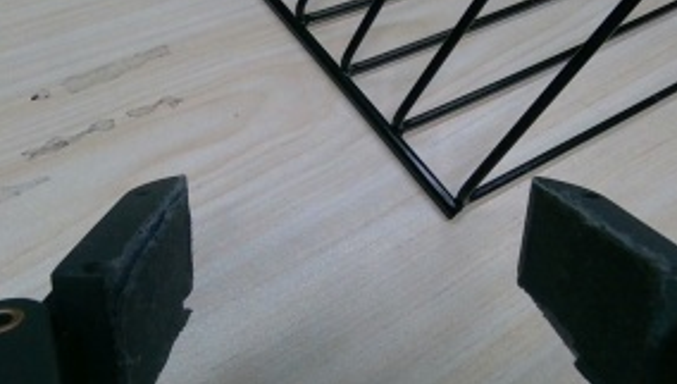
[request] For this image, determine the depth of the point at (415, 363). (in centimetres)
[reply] The point at (415, 363) is at a depth of 13.6cm.
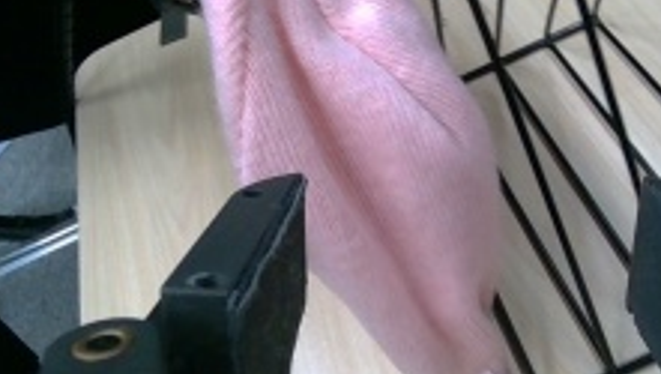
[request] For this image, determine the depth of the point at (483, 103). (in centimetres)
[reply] The point at (483, 103) is at a depth of 36.1cm.
